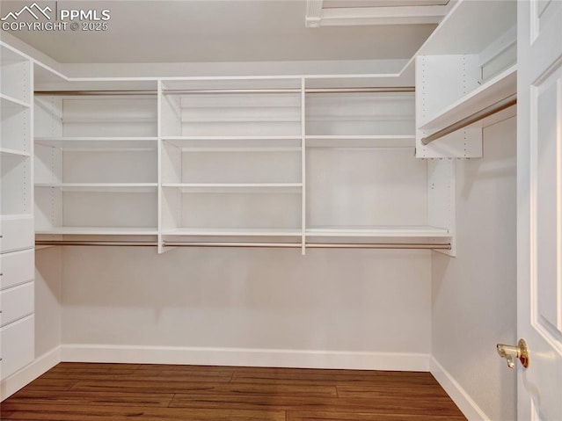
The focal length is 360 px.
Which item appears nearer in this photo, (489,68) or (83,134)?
(489,68)

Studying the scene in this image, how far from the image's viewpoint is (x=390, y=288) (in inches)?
106

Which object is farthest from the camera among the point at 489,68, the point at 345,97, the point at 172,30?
the point at 345,97

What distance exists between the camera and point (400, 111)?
2.65m

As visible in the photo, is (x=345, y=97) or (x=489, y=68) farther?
(x=345, y=97)

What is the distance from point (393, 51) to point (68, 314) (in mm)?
3137

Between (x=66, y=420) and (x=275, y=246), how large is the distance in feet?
5.10

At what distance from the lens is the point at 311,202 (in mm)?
2701

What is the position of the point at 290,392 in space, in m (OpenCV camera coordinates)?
(0.06, 1.18, 2.33)

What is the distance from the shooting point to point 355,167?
268 centimetres

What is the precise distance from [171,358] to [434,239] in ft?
7.02

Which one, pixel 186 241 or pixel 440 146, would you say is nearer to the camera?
pixel 440 146

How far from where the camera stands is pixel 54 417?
2.09 meters

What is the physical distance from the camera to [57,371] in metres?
2.63

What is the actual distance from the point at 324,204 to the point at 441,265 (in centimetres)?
91

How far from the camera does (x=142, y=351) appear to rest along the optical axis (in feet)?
9.06

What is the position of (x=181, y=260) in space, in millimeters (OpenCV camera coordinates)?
(-765, 386, 2767)

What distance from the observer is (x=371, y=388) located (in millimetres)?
2402

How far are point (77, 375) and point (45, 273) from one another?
0.77 m

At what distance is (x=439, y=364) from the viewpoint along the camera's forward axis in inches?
97.8

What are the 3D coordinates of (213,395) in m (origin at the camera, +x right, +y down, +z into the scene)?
(-0.44, 1.19, 2.31)

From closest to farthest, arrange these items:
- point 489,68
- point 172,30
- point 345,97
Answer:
point 489,68, point 172,30, point 345,97

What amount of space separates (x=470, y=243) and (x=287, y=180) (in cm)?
129
